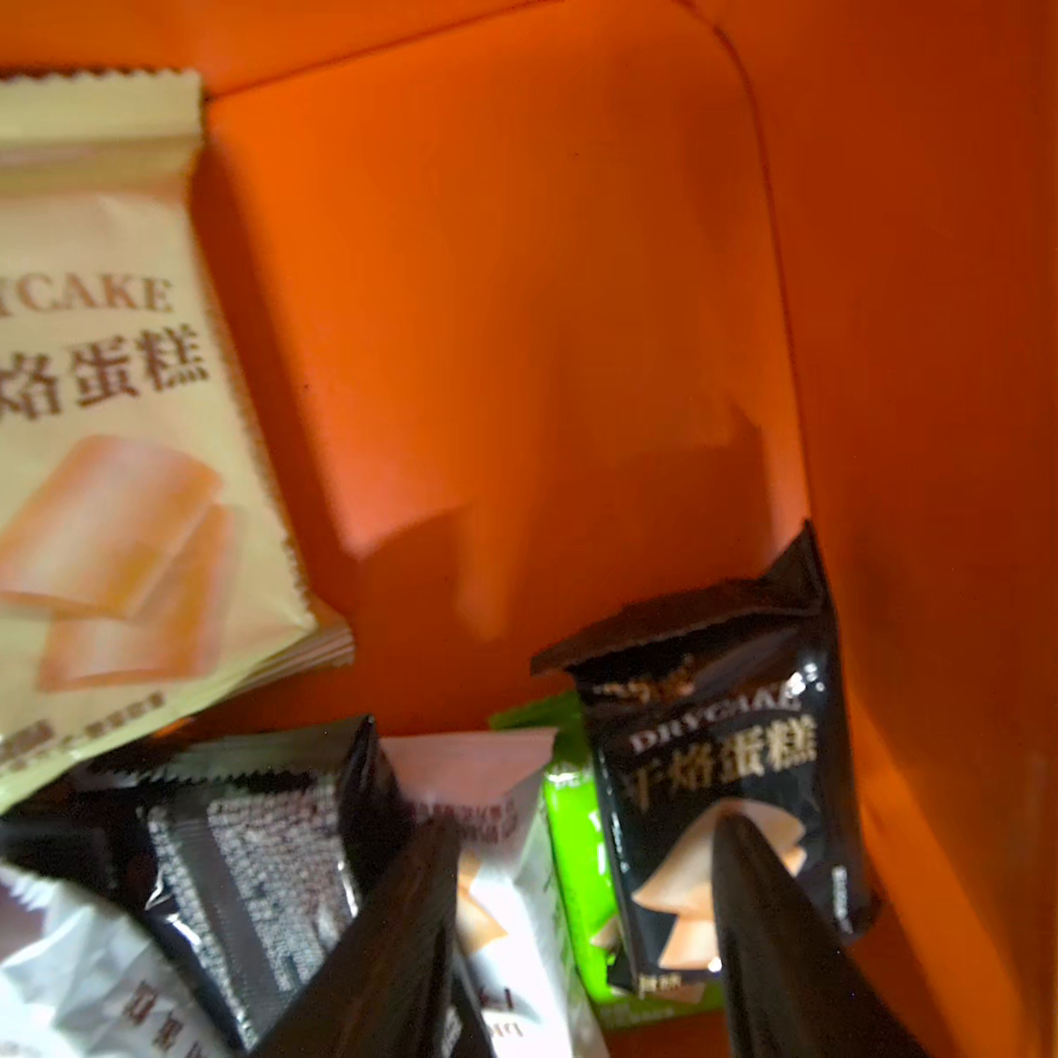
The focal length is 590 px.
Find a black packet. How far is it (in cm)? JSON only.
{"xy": [706, 677], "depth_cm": 9.0}
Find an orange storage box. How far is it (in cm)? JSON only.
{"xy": [653, 273], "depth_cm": 9.6}
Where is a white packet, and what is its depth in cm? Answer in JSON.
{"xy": [472, 777], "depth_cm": 9.7}
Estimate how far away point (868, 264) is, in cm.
7.0
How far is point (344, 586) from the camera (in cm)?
10.6
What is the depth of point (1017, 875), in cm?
7.2
